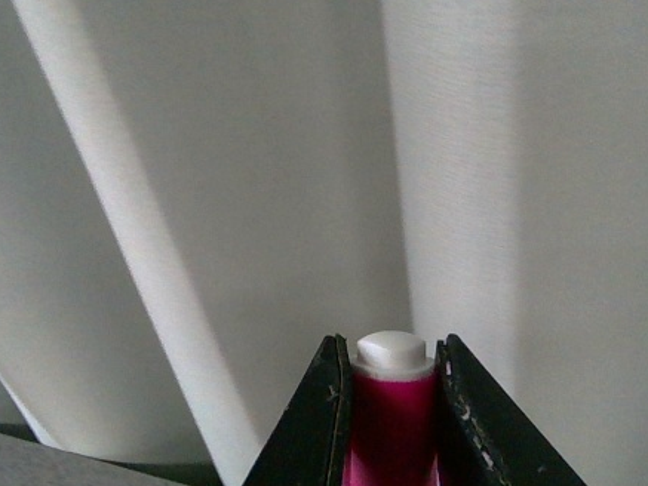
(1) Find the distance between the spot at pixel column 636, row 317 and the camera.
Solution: 8.2 inches
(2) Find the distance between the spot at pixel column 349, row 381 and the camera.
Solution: 3.4 inches
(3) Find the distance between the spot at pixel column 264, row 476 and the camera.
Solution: 2.7 inches
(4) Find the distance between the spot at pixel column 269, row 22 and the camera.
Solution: 8.3 inches
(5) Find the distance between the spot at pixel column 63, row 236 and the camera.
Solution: 12.7 inches
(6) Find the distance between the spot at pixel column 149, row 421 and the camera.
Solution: 16.2 inches
